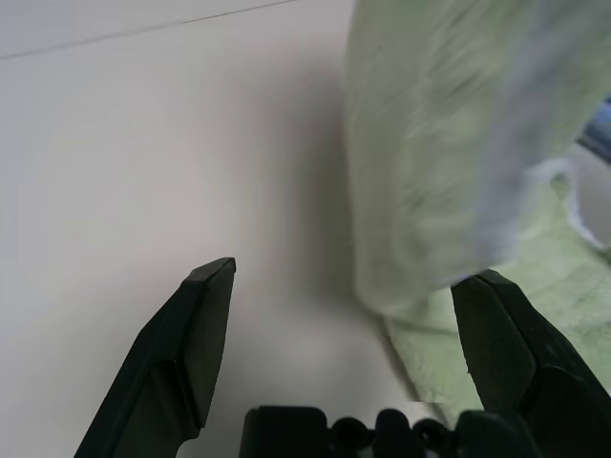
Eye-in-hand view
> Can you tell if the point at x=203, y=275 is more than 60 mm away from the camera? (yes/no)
yes
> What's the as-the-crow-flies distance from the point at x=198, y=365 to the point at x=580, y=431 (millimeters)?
74 mm
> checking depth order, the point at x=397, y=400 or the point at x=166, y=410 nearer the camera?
the point at x=166, y=410
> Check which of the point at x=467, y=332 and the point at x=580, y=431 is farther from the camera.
the point at x=467, y=332
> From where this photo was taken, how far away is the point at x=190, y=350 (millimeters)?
78 mm
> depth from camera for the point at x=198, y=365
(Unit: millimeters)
83 mm
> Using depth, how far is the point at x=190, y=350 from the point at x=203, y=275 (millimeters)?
27 mm
